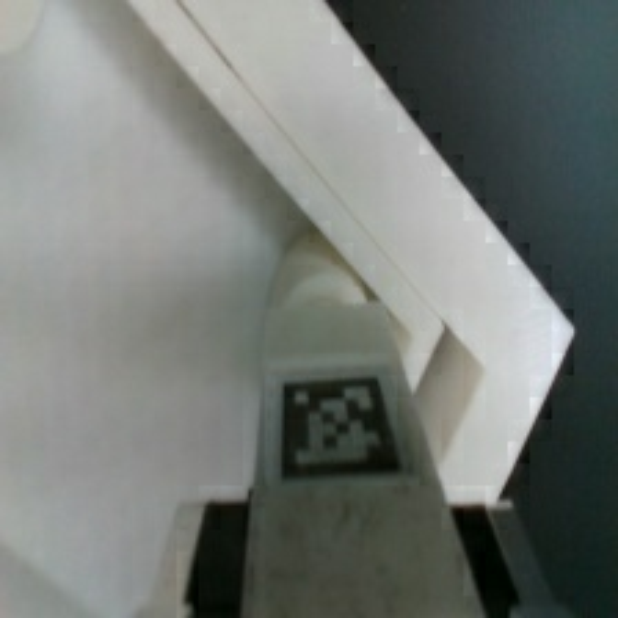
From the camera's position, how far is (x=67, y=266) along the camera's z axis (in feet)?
0.46

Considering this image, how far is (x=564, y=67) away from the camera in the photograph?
143 millimetres

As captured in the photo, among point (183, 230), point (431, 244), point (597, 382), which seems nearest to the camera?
point (431, 244)

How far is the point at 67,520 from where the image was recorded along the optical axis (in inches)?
6.19

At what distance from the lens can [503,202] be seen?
0.488ft

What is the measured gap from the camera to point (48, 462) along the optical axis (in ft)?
0.50

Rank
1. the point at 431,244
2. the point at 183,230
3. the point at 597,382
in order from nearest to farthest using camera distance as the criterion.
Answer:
the point at 431,244
the point at 183,230
the point at 597,382

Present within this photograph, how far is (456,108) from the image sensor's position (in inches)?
5.60

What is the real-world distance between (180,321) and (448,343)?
8.8cm

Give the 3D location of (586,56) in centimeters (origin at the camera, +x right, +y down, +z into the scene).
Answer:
(8.9, -4.5, 14.2)

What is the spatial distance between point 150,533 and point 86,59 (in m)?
0.09

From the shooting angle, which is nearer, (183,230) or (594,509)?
(183,230)

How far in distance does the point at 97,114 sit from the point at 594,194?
6.45 inches

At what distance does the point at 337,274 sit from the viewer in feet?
0.41

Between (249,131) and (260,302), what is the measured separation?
4.3 cm

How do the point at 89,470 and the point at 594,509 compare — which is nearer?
the point at 89,470

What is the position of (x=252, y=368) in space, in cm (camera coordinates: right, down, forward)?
(-2.1, 1.3, 15.1)

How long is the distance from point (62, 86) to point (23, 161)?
1.8 cm

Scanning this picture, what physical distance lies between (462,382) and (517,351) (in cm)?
1.6

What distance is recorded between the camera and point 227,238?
143 mm

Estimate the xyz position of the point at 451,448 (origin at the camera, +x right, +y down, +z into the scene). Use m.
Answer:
(0.043, 0.025, 0.135)

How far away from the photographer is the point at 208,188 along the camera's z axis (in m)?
0.14
